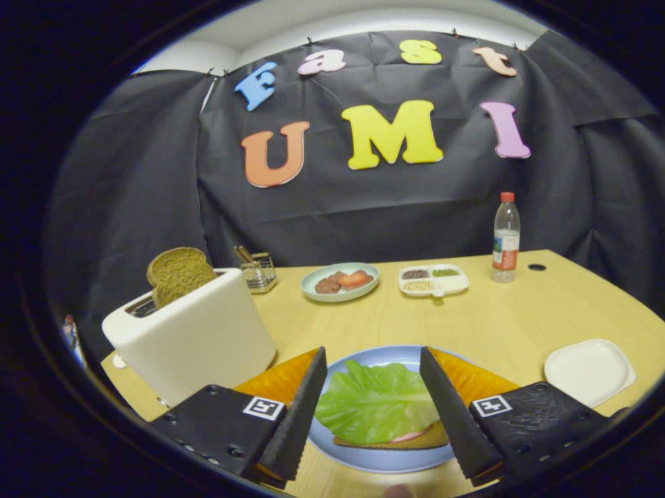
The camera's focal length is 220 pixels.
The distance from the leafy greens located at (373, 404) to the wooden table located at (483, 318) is 26.6 centimeters.
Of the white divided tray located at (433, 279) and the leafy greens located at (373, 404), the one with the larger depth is the white divided tray.
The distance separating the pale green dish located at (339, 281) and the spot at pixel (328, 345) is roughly 25.4 centimeters.
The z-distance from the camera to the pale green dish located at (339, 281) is 57.5 centimeters.
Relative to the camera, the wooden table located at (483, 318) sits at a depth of 30.9 centimeters.
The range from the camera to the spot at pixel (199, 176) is 84.7 centimeters.
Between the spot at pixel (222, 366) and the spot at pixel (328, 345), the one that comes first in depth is the spot at pixel (222, 366).
